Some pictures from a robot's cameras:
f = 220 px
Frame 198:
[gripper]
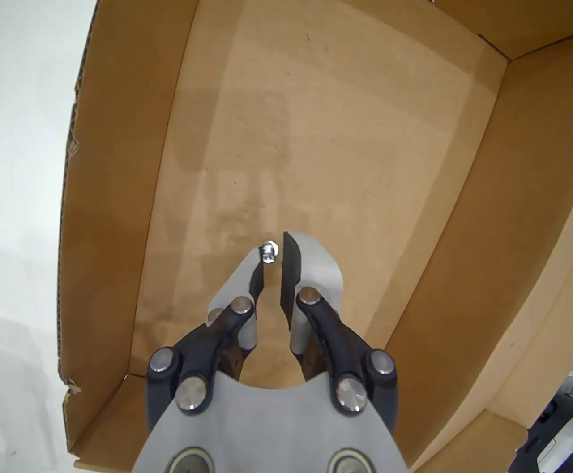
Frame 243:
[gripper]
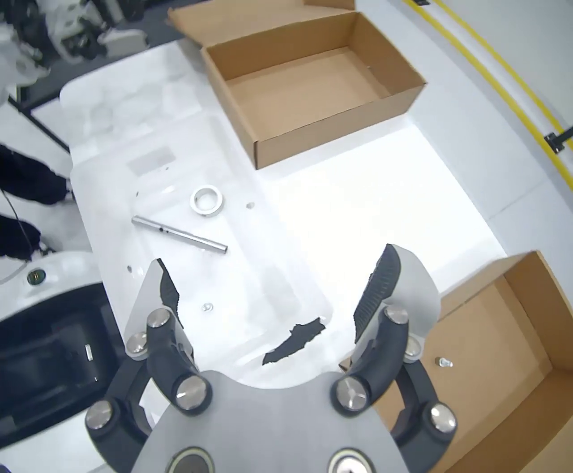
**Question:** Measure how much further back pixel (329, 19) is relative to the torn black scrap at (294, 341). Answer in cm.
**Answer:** 16.4

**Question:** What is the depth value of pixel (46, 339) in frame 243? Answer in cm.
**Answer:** 53.6

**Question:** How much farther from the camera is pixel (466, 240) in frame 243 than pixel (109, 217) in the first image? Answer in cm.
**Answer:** 26.1

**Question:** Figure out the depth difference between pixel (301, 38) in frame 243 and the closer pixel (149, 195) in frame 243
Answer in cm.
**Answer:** 5.6

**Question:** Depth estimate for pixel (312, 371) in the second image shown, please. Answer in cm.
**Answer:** 28.3

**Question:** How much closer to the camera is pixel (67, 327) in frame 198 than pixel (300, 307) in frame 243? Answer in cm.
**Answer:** 22.5

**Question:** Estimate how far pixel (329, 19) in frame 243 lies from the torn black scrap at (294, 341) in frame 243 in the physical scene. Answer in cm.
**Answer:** 54.6

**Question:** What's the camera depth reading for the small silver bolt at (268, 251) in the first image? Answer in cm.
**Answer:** 14.2

